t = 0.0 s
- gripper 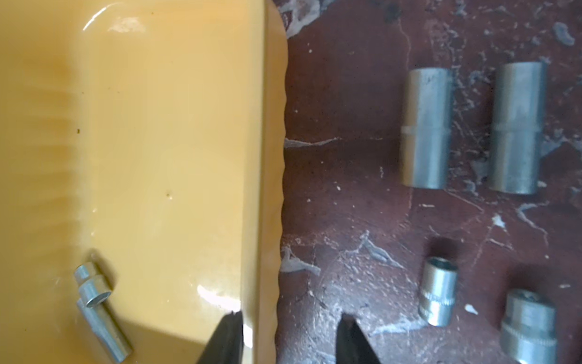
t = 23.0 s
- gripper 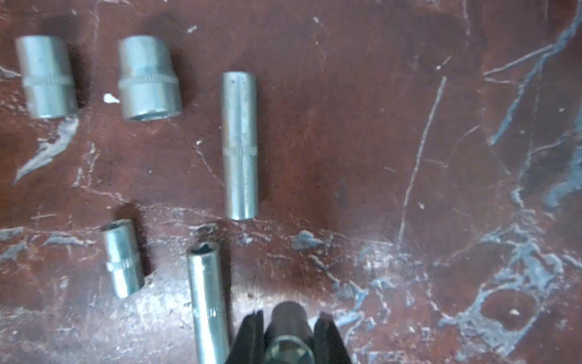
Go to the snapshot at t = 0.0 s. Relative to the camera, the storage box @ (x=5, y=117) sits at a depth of 0.165 m.
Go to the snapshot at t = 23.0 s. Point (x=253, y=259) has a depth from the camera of 0.125 m.
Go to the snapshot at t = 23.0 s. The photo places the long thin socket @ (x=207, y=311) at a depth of 0.118 m.
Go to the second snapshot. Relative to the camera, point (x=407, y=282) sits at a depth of 0.127 m.
